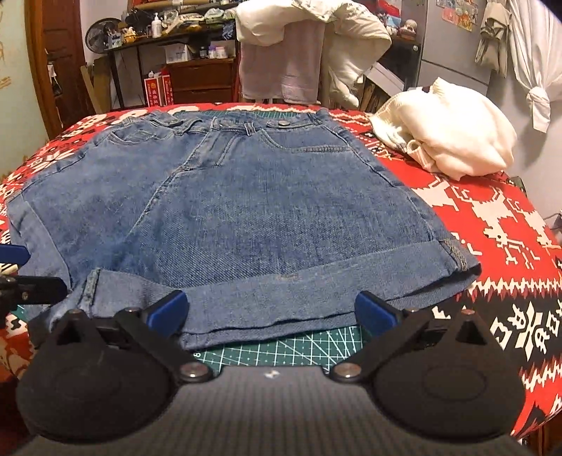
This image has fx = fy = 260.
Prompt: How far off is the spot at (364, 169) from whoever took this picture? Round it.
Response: ~27 cm.

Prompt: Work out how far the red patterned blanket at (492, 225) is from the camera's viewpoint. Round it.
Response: ~22 cm.

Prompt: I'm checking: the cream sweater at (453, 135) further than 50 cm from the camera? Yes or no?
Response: No.

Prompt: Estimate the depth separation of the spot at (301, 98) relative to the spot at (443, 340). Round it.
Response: ~77 cm.

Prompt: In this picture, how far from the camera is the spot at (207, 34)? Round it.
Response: ~138 cm.

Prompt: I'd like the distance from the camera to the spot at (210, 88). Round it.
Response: ~154 cm.

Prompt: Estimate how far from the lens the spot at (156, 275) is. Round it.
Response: ~16 cm.

